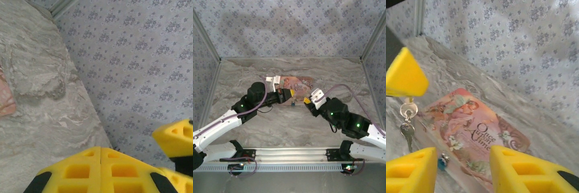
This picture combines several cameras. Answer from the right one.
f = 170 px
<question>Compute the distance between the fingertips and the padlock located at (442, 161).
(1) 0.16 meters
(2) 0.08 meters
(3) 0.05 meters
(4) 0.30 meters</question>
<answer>(4)</answer>
